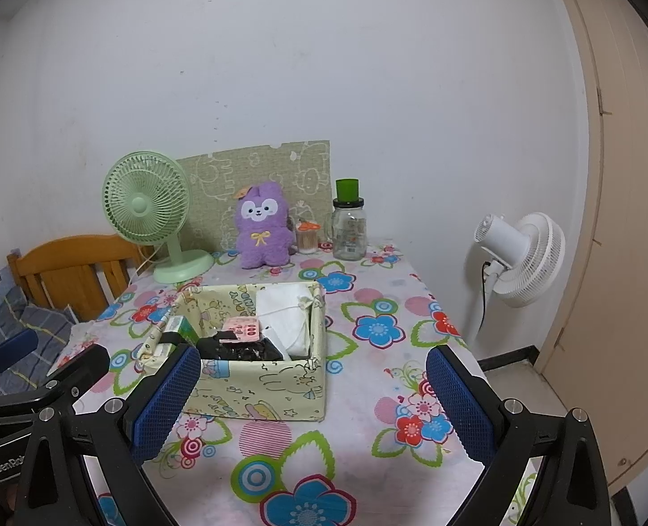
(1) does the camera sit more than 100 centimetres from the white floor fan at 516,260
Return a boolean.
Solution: False
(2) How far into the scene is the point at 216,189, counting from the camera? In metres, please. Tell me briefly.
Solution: The point at 216,189 is at a depth of 0.716 metres.
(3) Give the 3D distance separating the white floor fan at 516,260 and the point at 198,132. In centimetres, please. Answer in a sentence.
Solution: In the real scene, the white floor fan at 516,260 and the point at 198,132 are separated by 95.3 centimetres, point to point.
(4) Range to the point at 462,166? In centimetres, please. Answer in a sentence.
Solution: The camera is separated from the point at 462,166 by 72.6 centimetres.
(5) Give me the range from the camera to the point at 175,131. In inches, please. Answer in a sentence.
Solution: The range from the camera to the point at 175,131 is 24.8 inches.
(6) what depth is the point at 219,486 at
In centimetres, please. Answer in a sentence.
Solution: In this image, the depth of the point at 219,486 is roughly 19.4 centimetres.
